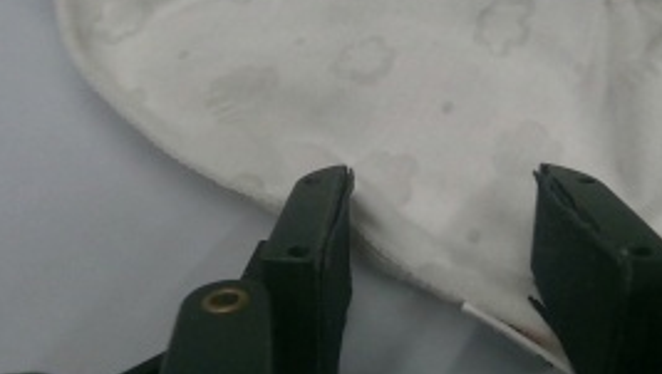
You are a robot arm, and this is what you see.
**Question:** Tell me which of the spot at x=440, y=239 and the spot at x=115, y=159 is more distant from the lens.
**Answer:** the spot at x=115, y=159

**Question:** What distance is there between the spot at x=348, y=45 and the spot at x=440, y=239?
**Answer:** 5 centimeters

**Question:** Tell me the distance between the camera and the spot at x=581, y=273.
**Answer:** 7 centimeters

